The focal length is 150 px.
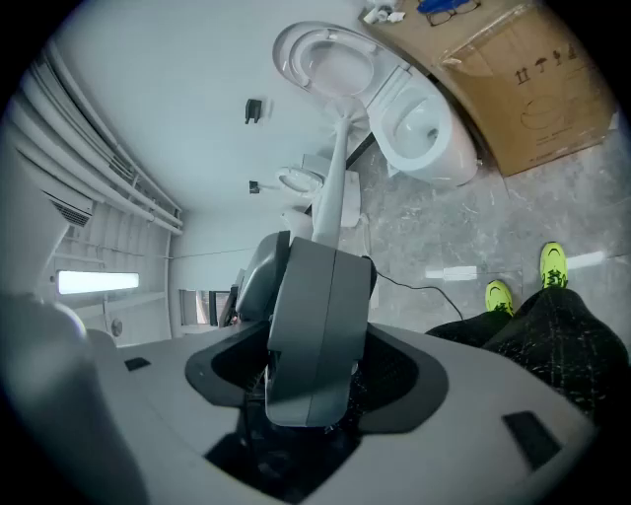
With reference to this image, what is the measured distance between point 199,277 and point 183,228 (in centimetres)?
113.9

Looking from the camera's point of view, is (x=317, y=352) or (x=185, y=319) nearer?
(x=317, y=352)

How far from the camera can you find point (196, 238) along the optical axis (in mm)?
2664

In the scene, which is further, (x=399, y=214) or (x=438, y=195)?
(x=399, y=214)

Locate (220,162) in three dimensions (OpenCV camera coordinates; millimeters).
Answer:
(-1154, -1087, 1471)

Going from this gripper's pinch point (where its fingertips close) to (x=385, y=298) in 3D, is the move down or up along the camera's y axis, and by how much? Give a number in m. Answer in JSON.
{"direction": "down", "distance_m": 0.346}

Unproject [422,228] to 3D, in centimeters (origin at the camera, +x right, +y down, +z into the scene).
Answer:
(73.0, -15.8, 88.1)

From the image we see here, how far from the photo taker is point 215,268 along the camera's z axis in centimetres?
272.0

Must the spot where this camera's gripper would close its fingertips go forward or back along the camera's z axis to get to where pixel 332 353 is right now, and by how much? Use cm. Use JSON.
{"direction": "back", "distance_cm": 2.8}

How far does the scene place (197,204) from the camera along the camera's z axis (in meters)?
2.397

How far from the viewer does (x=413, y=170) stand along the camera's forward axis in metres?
0.475

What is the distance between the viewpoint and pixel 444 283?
0.727 meters

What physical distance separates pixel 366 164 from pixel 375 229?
732 mm

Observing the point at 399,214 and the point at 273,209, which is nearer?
the point at 399,214

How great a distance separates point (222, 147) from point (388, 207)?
1794mm

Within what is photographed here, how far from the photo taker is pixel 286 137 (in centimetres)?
123.8

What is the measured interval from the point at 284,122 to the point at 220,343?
1.580 metres

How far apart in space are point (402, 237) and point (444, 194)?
0.424 meters

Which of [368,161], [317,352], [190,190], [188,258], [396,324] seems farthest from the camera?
[188,258]

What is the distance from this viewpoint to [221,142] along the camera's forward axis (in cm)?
119.0

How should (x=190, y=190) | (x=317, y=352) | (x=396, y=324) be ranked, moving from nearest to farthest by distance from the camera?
(x=317, y=352), (x=396, y=324), (x=190, y=190)

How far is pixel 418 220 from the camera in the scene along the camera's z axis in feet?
2.975

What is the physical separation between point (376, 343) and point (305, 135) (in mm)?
1656

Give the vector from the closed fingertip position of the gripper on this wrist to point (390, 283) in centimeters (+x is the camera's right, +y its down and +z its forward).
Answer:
(62.5, 21.0, 102.1)

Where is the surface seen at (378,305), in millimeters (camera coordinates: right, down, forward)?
(563, 482, 1234)

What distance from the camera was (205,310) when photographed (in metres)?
2.842

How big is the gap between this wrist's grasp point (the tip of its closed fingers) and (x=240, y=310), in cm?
4.9
